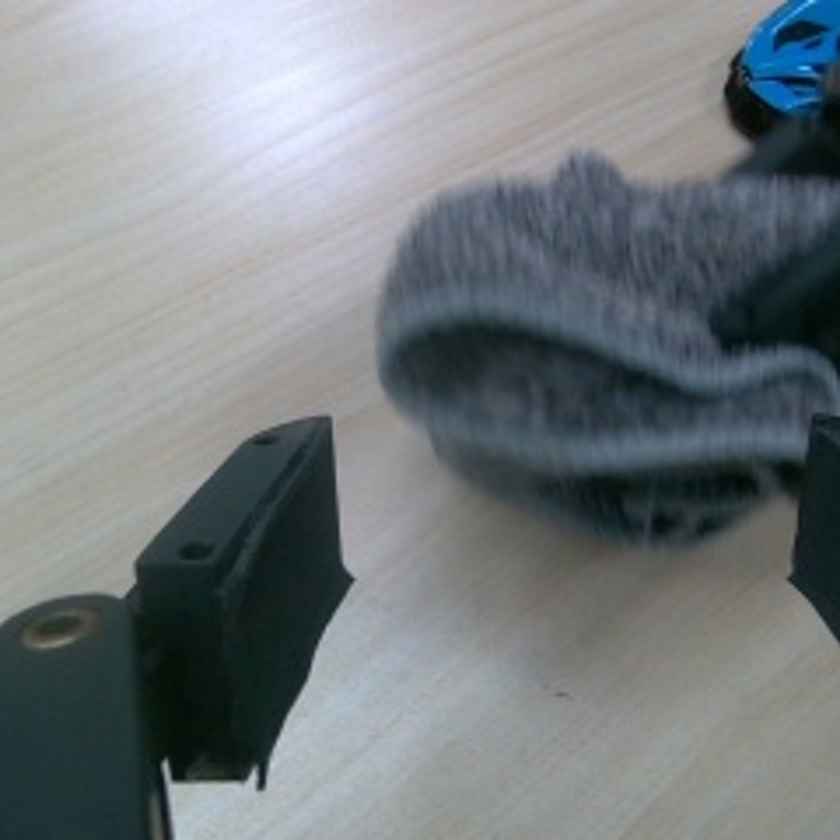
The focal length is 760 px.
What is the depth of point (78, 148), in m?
0.252
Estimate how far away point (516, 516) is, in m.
0.190
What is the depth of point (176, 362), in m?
0.211
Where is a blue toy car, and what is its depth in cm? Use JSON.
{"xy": [789, 54], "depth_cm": 25.4}
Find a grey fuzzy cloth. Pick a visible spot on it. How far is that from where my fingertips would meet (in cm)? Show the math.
Where the fingertips would meet: pixel (558, 470), depth ≈ 11.4 cm
Grey fuzzy cloth: pixel (561, 376), depth ≈ 14.2 cm
Ahead = object depth − fingertip depth = 14.2 − 11.4 = 2.8 cm
Right of the fingertips ≈ 0.3 cm
Down from the fingertips ≈ -1.6 cm
Straight-line distance = √(ahead² + right² + down²) = √(2.8² + 0.3² + (-1.6)²) = 3.2 cm
